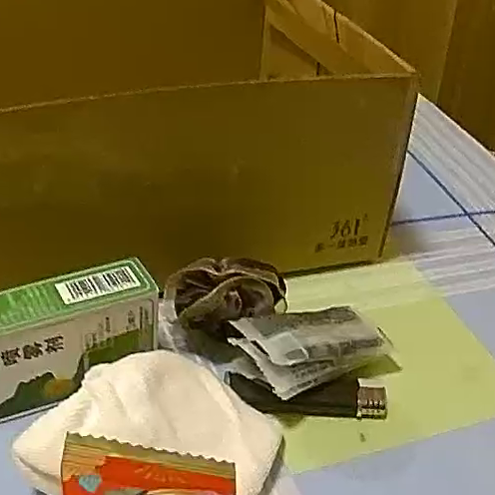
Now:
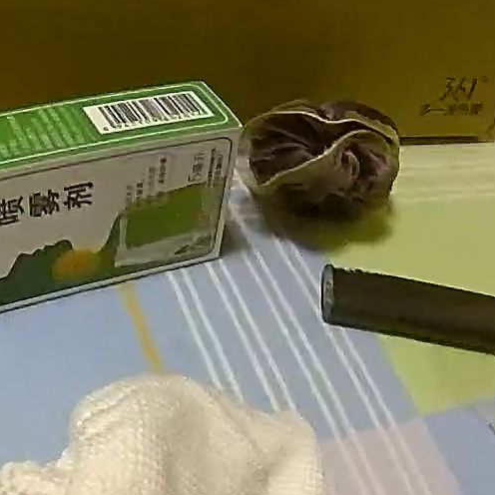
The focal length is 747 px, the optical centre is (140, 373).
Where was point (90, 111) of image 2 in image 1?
[59, 287]
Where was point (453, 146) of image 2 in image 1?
[348, 270]
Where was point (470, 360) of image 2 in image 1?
[334, 434]
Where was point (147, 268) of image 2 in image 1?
hidden
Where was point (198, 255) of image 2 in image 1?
hidden
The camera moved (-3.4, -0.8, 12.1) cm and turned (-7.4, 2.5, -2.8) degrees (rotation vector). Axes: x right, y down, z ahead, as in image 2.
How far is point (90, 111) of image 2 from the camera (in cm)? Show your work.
Same point in image 1: (59, 287)
Lens distortion: too large to triangulate
Estimated depth ≈ 21.5 cm
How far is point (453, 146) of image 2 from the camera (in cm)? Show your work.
Same point in image 1: (348, 270)
Lens distortion: too large to triangulate
Estimated depth ≈ 32.0 cm
